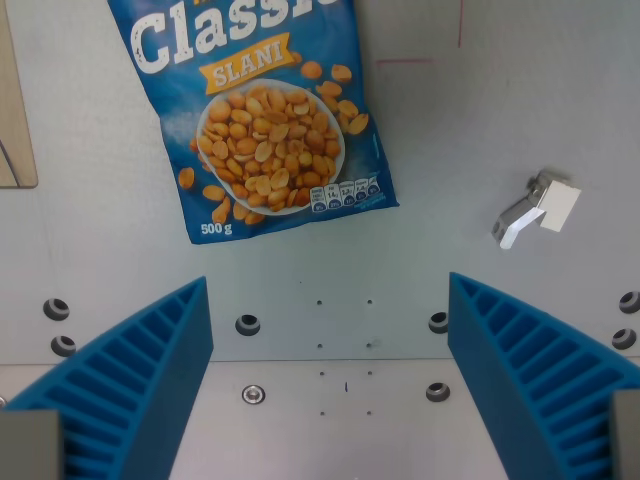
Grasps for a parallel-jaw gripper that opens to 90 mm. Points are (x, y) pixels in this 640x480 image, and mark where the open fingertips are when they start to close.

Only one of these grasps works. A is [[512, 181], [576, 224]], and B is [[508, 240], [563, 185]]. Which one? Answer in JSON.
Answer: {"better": "A", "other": "too_narrow"}

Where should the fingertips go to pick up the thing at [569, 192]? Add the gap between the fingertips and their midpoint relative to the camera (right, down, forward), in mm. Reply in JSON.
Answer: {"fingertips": [[508, 191], [560, 234]], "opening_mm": 50, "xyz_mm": [142, -22, 407]}

